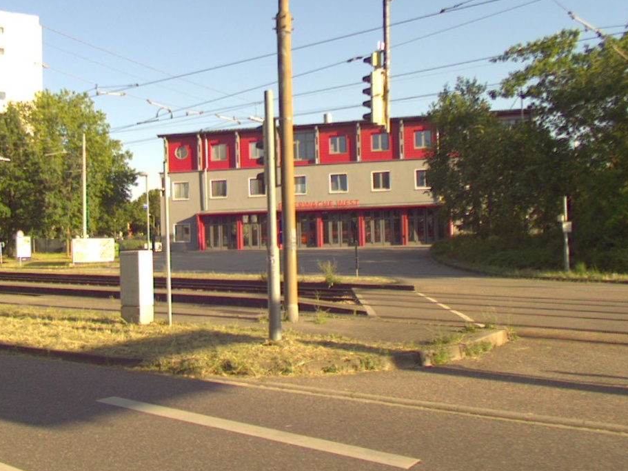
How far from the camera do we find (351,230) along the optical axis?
68.9 metres

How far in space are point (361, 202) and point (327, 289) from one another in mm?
45720

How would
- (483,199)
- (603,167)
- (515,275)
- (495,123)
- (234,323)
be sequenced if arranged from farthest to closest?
(483,199)
(495,123)
(603,167)
(515,275)
(234,323)

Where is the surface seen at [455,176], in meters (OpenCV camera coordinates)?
(8.77, -3.70, 46.66)

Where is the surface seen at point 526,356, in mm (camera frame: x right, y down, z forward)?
(2603, 1481, 9351)

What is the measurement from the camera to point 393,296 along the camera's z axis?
1958cm

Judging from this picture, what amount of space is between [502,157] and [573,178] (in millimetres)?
5472

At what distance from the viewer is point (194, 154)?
70.3 meters

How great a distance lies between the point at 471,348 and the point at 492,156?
1389 inches

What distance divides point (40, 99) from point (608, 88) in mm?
58787

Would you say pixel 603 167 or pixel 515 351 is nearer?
pixel 515 351

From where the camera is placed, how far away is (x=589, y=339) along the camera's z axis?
10.9 m

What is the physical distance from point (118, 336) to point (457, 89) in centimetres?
4516

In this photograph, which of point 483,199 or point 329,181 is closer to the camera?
point 483,199

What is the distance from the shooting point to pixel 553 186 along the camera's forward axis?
39.1 meters

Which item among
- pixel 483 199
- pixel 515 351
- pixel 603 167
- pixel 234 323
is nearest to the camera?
pixel 515 351

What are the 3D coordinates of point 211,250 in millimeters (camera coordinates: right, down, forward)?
(-10544, 1480, 69830)

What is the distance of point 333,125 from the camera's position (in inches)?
2707

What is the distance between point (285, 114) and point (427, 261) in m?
36.8

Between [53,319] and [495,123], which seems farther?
[495,123]

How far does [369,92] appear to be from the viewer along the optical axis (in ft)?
49.1

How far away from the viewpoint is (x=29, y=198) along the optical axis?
66.8m

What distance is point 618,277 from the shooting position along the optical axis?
3085 centimetres
